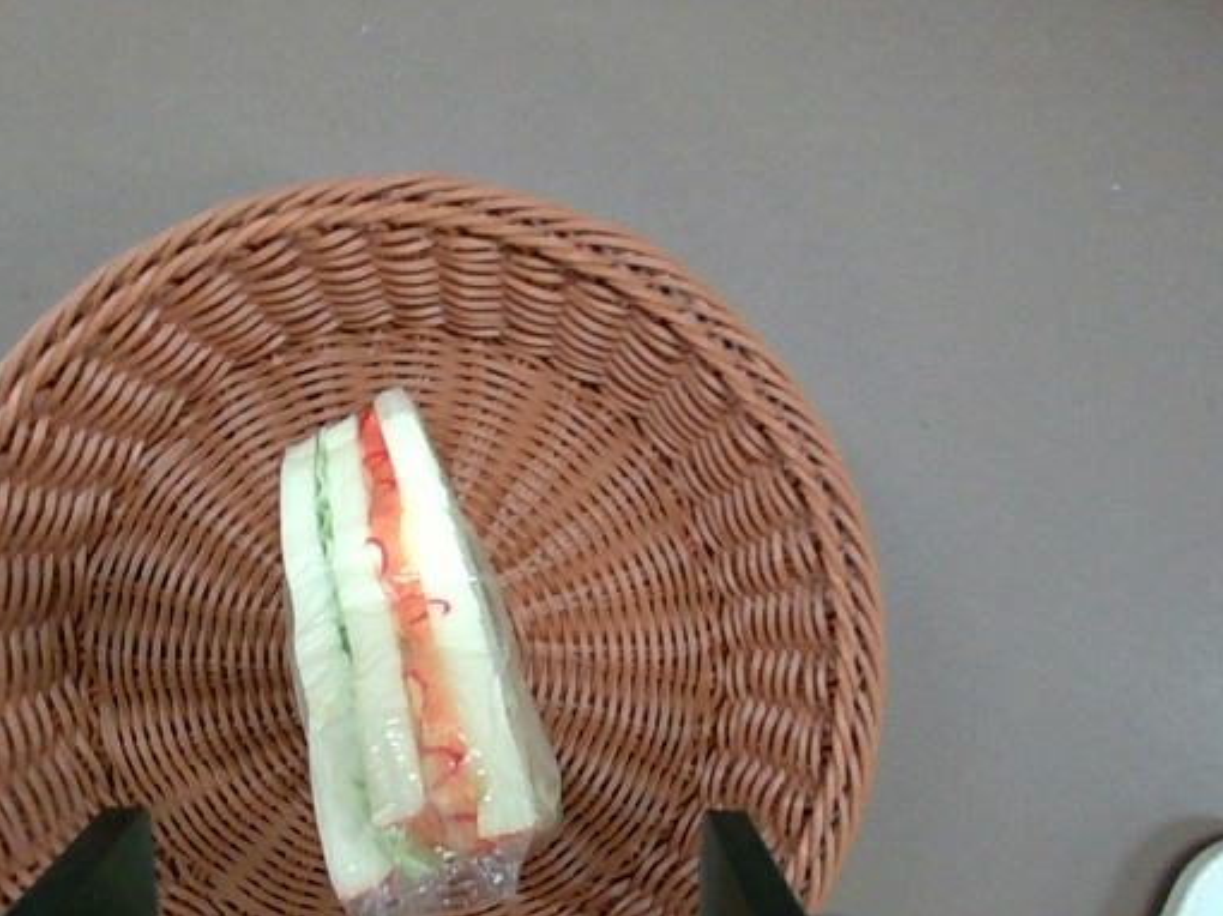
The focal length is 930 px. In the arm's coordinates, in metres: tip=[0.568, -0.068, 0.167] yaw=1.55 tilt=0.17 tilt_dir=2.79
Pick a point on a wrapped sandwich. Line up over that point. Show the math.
Wrapped sandwich: pixel (408, 660)
Spot straight below the gripper: (437, 754)
Offset right in the picture: about -0.006 m
Offset up in the picture: about 0.021 m
Picture right, in the arm's axes = (cos(yaw), sin(yaw)) = (cos(1.55), sin(1.55)) = (0.021, 1.000)
Picture up, in the arm's axes = (-sin(yaw), cos(yaw)) = (-1.000, 0.021)
Move = offset right * picture right + offset up * picture up = -0.006 * (0.021, 1.000) + 0.021 * (-1.000, 0.021) = (-0.021, -0.006) m
Goal = tip + move = (0.568, -0.068) + (-0.021, -0.006) = (0.547, -0.074) m
Distance to move = sqrt((-0.021)^2 + (-0.006)^2) = 0.022 m
Already lined up (within 0.02 m)? 0.022 >= 0.02, so no
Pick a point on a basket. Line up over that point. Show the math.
Basket: pixel (65, 540)
Spot straight below the gripper: (437, 754)
Offset right in the picture: about -0.120 m
Offset up in the picture: about 0.050 m
Picture right, in the arm's axes = (cos(yaw), sin(yaw)) = (cos(1.55), sin(1.55)) = (0.021, 1.000)
Picture up, in the arm's axes = (-sin(yaw), cos(yaw)) = (-1.000, 0.021)
Move = offset right * picture right + offset up * picture up = -0.120 * (0.021, 1.000) + 0.050 * (-1.000, 0.021) = (-0.053, -0.119) m
Goal = tip + move = (0.568, -0.068) + (-0.053, -0.119) = (0.515, -0.187) m
Distance to move = sqrt((-0.053)^2 + (-0.119)^2) = 0.130 m
Already lined up (within 0.02 m)? 0.130 >= 0.02, so no
